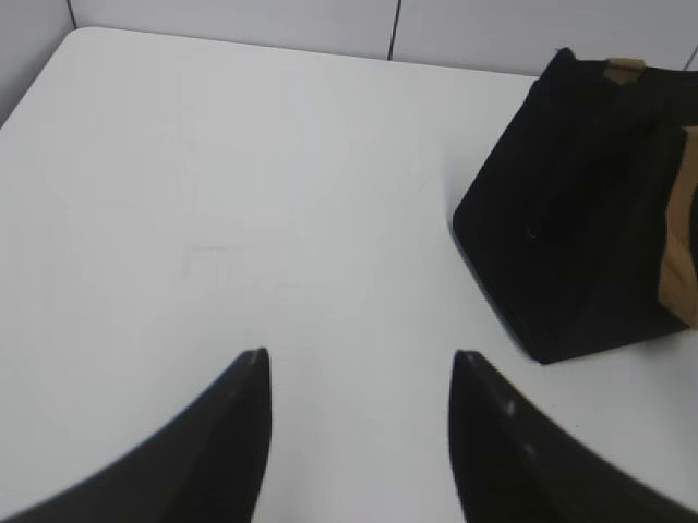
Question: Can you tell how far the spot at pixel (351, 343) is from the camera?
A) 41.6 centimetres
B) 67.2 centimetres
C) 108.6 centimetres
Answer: A)

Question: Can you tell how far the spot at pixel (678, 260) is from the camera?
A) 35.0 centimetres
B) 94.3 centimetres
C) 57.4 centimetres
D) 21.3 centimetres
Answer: A)

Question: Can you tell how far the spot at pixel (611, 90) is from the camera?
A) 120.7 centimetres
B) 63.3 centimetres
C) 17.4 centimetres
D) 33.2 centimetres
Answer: D)

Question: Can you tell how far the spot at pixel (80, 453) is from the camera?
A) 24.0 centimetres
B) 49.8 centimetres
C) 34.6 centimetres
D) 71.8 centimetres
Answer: C)

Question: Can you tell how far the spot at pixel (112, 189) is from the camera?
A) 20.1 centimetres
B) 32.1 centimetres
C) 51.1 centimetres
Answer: C)

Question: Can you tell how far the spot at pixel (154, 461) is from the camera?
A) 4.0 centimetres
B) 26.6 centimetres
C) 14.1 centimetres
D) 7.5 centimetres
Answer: D)

